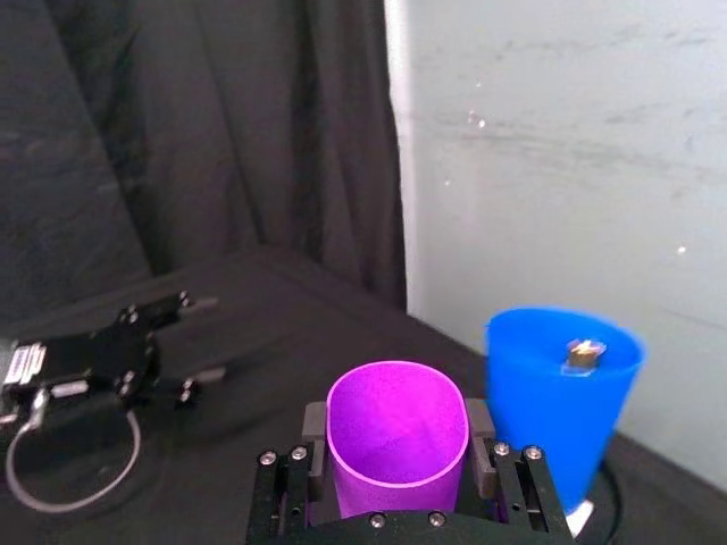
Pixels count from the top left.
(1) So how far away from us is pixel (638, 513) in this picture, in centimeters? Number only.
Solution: 30.0
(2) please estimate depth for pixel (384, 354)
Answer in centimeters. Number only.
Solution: 50.0
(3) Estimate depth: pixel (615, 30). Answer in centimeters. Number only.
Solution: 52.8
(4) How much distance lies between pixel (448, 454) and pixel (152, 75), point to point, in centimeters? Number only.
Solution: 71.7
